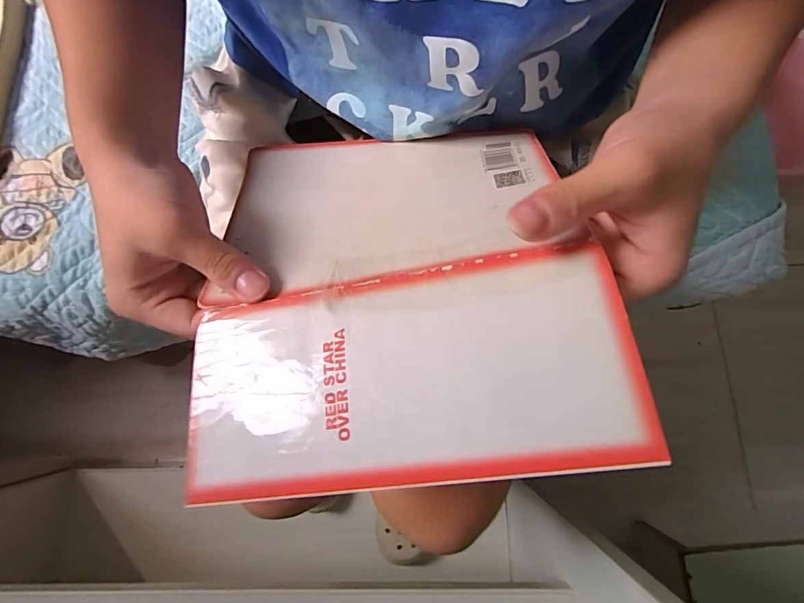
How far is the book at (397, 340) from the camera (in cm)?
23.5
